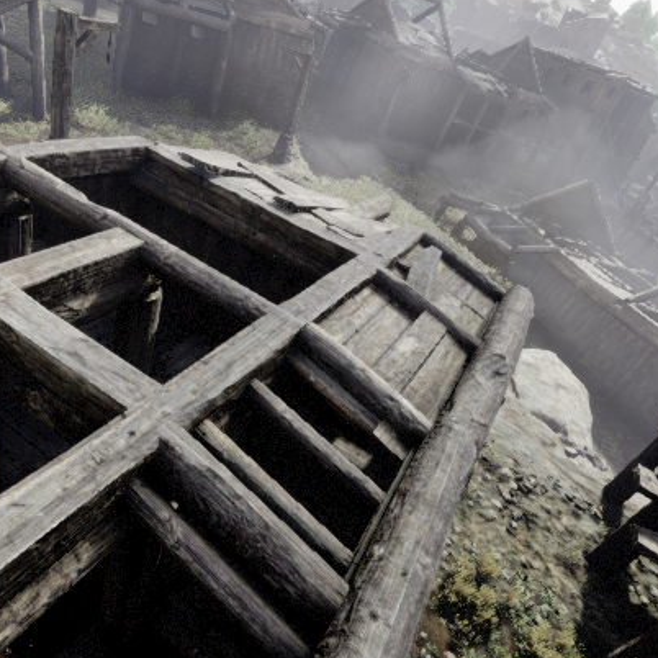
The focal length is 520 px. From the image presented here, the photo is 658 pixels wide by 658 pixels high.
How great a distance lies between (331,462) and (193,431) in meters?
1.32

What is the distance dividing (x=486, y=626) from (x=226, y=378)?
578 centimetres

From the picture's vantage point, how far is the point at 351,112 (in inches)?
1518

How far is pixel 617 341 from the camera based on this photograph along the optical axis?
79.4ft

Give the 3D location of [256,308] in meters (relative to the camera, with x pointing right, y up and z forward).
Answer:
(-0.81, 0.24, 5.72)

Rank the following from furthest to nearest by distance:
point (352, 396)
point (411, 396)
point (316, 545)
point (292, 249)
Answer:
point (292, 249) → point (411, 396) → point (352, 396) → point (316, 545)

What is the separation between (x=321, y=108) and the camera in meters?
38.9

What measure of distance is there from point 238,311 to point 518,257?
2645 cm

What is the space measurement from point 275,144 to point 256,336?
21011 millimetres

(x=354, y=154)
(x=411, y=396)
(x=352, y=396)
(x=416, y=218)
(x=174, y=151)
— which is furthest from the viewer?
(x=354, y=154)

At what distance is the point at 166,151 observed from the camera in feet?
28.6

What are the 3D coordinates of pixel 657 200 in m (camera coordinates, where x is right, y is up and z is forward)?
(47.79, 19.00, 78.76)

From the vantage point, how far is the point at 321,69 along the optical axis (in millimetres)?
38491

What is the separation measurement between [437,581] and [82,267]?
22.0 feet

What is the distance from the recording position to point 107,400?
4.08 metres

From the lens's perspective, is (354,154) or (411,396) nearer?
(411,396)

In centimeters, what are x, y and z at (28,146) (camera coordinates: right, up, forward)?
(-425, 259, 706)

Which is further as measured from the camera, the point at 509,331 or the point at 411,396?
the point at 509,331

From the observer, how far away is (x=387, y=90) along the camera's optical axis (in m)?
36.4

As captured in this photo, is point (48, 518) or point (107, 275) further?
point (107, 275)

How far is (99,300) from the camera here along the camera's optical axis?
576 centimetres

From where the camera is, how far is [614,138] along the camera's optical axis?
152 feet

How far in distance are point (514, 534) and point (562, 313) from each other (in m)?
19.7
